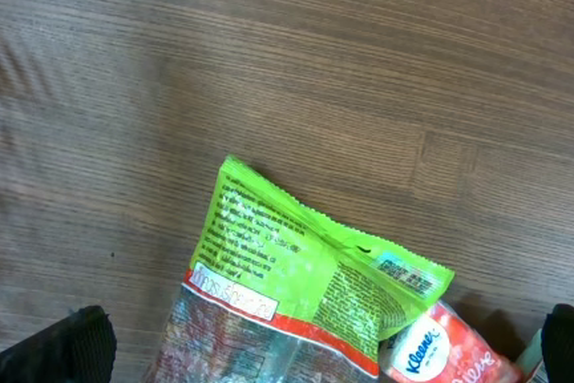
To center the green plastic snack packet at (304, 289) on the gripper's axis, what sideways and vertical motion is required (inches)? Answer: 0.5 in left, 3.1 in down
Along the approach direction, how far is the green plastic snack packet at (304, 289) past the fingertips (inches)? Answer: ~4.1 in
